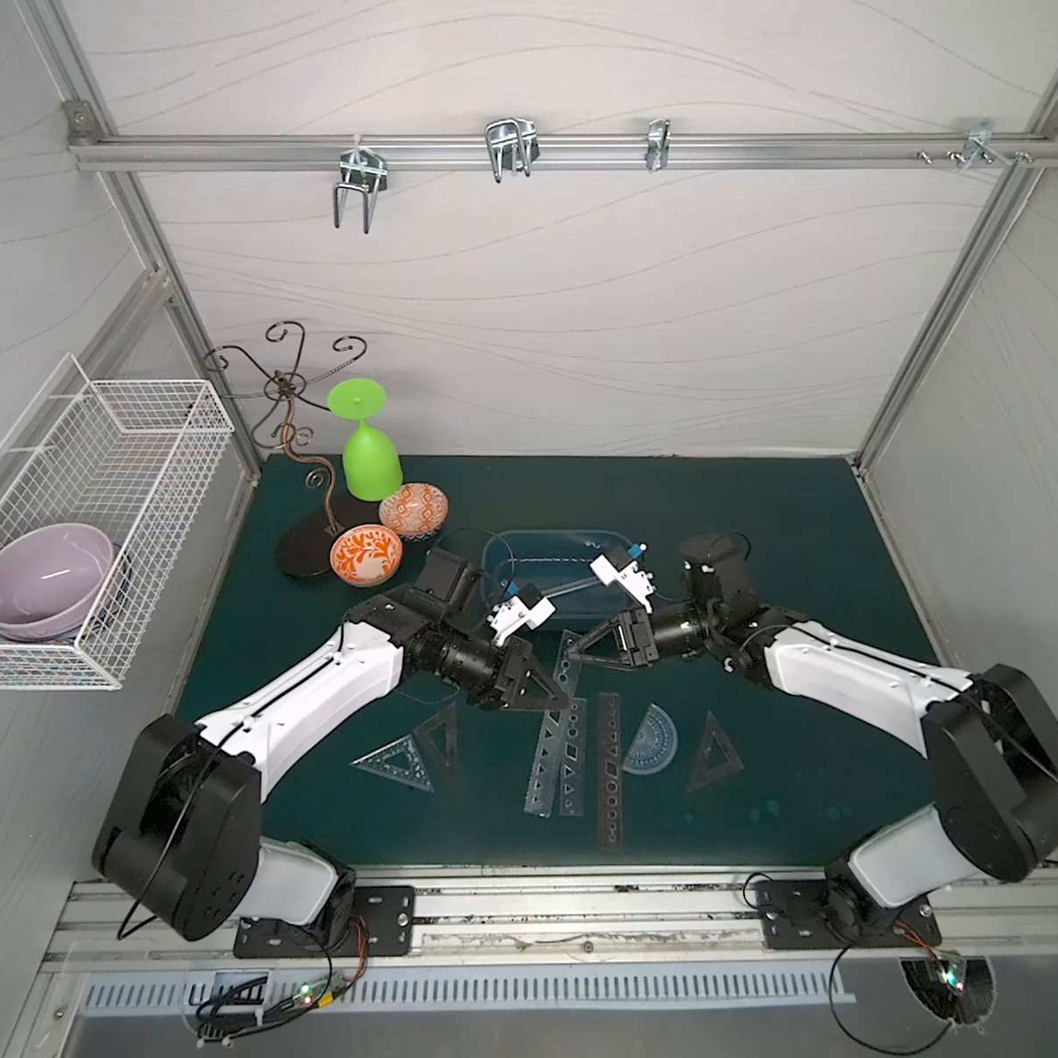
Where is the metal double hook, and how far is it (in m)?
(361, 168), 0.795 m
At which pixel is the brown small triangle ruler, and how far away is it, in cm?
(718, 759), 87.8 cm
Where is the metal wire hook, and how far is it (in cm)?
(513, 143), 77.8 cm
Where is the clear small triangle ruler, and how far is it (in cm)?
(399, 759), 87.7 cm
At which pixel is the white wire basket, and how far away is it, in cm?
(56, 563), 62.4 cm
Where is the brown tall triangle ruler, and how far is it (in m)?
(439, 733), 0.895 m
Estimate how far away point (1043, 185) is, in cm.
84.6
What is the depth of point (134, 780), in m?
0.441
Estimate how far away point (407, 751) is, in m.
0.884
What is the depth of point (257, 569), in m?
1.083
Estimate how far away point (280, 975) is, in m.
0.725
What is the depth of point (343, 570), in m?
1.033
